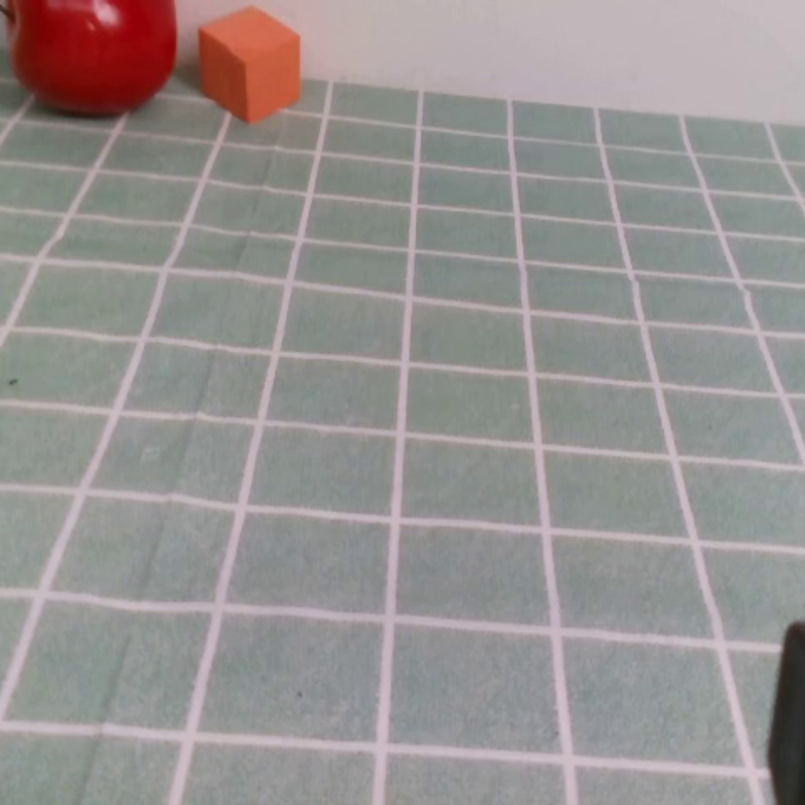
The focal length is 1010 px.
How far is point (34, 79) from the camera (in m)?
0.47
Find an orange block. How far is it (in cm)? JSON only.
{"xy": [250, 62], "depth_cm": 49.3}
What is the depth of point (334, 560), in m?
0.31
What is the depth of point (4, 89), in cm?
50.4
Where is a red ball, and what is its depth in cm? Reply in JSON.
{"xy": [91, 49], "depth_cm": 45.8}
